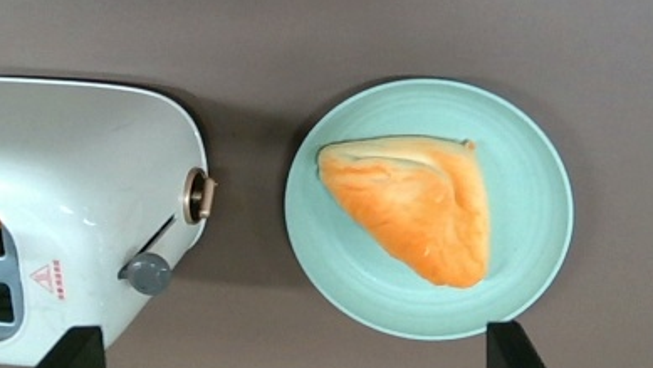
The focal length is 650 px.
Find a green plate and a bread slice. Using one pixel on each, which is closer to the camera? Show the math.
Green plate: at (366, 283), depth: about 49.1 cm
Bread slice: at (412, 190), depth: about 42.5 cm
Comparison: 42.5 < 49.1
Closer: bread slice
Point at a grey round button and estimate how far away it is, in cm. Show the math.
Location: (146, 273)
Opposite edges: (131, 258), (164, 286)
Size in pixels = sqrt((164 - 131)^2 + (286 - 258)^2) = 43 px
Physical size: about 2.4 cm
Distance from the camera = focal length * physical size / size in pixels = 650 * 2.4 / 43 = 36.3 cm
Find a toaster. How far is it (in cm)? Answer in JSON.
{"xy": [88, 168], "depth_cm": 35.5}
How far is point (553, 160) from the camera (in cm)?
43.7
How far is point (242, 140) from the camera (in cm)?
48.3
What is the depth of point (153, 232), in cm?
39.0
